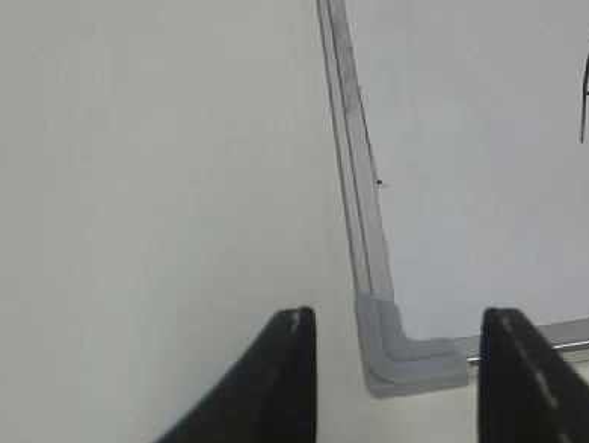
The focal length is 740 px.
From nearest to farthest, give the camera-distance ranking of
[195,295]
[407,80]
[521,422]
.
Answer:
[521,422], [195,295], [407,80]

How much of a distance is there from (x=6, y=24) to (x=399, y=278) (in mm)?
348

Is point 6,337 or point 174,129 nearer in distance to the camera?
point 6,337

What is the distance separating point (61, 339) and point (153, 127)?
14.0 cm

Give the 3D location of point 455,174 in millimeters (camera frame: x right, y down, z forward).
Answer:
(90, -26, 409)

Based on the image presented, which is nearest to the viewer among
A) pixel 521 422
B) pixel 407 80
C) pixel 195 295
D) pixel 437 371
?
pixel 521 422

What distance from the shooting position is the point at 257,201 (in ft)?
1.386

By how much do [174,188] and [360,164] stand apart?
108mm

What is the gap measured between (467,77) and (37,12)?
312 mm

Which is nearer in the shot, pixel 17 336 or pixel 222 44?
pixel 17 336

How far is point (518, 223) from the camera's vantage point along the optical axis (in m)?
0.386

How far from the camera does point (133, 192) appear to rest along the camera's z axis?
441mm

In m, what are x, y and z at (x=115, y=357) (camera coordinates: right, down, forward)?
(-0.087, 0.066, 0.384)

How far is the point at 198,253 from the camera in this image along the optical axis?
1.346ft

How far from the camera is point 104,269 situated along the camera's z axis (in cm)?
41.4

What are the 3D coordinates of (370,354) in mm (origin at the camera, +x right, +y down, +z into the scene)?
(37, 63, 359)

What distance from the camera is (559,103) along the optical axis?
1.394 ft

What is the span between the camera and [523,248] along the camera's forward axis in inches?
14.84

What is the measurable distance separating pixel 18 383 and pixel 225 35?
25.1 centimetres

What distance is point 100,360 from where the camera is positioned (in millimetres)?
385

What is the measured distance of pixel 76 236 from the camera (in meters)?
0.430

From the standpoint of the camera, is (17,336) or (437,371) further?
(17,336)

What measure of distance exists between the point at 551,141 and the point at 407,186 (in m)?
0.088
